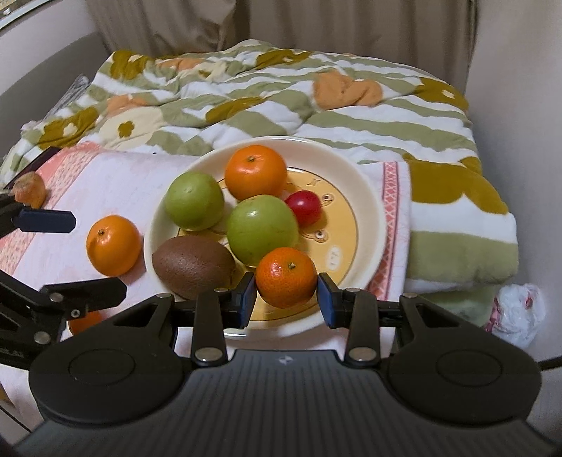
How far apart are pixel x=410, y=60 and the plate at x=372, y=211 in real space, point to point? Tell me briefly.
The distance is about 1.243 m.
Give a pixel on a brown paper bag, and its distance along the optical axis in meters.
I can't see the brown paper bag here.
